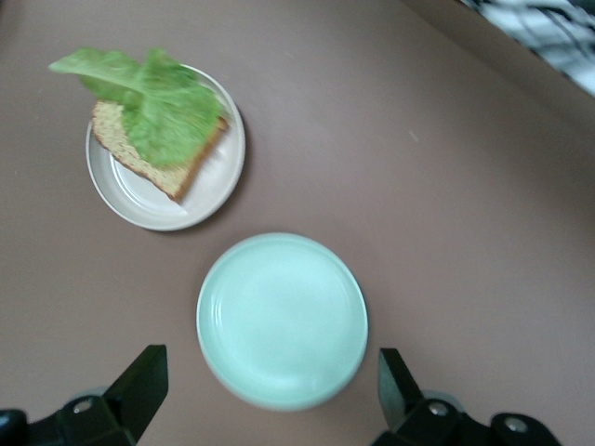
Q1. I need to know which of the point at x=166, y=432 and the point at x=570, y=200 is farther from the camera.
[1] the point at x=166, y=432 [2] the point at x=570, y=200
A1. 1

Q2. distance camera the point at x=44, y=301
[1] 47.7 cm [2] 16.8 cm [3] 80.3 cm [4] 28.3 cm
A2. 1

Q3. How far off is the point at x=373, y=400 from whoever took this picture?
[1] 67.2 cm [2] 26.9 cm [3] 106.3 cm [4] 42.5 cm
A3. 4

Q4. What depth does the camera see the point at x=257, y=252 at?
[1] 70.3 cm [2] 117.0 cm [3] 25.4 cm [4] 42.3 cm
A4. 4

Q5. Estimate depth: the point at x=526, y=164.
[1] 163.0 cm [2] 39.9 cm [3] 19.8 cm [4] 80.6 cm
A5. 2

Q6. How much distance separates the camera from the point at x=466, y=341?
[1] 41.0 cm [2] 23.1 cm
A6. 1

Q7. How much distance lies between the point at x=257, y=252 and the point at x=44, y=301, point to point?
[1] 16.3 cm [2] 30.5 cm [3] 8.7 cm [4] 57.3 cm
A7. 2

